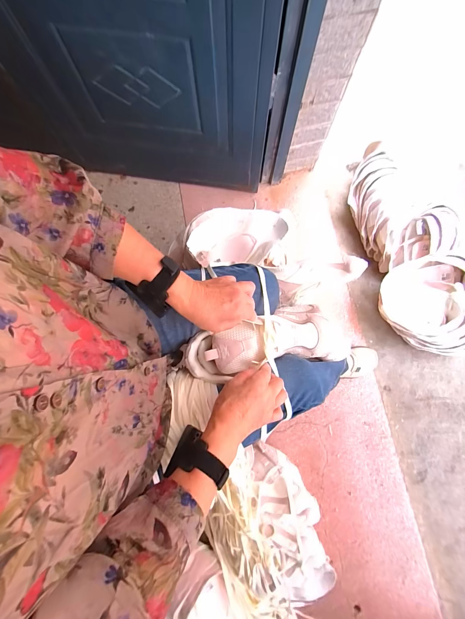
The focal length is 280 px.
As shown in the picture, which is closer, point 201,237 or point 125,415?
point 125,415

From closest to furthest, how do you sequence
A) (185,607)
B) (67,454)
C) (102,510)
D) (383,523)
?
(67,454), (102,510), (185,607), (383,523)

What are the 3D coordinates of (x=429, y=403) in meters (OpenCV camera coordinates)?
(0.623, 0.297, 0.884)

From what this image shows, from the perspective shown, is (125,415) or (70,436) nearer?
(70,436)

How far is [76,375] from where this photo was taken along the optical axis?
0.812ft

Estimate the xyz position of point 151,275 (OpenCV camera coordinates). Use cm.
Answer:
(-9.4, -3.9, 32.4)

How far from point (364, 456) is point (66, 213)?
950mm

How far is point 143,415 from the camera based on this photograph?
32.9 centimetres

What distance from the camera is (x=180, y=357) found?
0.528m

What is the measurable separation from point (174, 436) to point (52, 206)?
32.0 cm

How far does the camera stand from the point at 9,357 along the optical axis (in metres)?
0.186

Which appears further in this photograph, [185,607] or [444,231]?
[444,231]

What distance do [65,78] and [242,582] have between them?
129.3cm

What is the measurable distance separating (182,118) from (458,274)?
90.6 cm

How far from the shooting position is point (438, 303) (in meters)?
0.814

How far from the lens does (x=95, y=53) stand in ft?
1.948

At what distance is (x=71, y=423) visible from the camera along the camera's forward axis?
0.732 ft

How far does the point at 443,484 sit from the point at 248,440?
793 mm

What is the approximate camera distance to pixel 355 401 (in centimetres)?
86.1

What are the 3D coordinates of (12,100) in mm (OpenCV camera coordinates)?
(-572, -544, 728)

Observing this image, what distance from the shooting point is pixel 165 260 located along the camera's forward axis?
325 mm

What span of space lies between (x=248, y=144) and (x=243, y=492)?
918mm

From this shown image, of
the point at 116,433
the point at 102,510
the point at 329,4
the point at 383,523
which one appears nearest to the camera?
the point at 102,510
